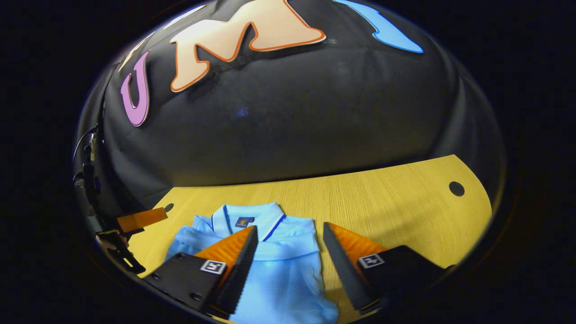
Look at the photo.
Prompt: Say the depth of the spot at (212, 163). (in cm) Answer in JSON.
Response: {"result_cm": 34.0}

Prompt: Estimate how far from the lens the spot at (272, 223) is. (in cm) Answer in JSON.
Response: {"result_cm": 23.3}

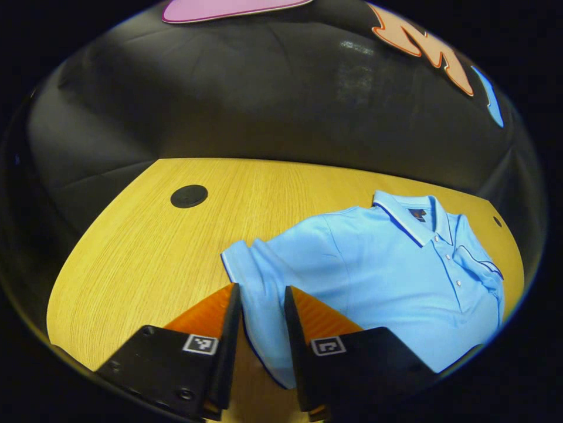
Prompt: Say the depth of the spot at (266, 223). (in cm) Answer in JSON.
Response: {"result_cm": 18.9}

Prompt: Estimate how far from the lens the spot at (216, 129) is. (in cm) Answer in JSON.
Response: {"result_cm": 27.1}

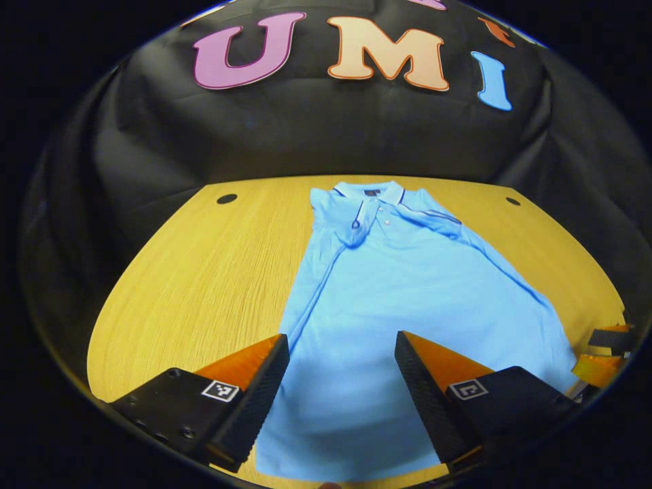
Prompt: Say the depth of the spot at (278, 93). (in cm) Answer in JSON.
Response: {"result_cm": 40.7}

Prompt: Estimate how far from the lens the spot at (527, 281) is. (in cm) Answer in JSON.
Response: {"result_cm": 21.8}

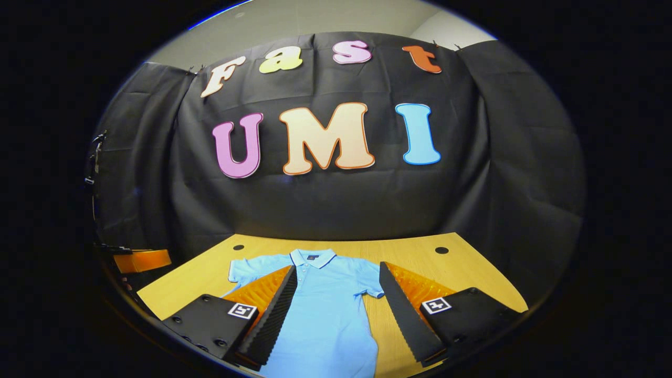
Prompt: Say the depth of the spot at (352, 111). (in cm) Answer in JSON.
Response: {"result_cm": 59.1}

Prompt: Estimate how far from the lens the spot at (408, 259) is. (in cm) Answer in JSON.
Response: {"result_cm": 49.2}

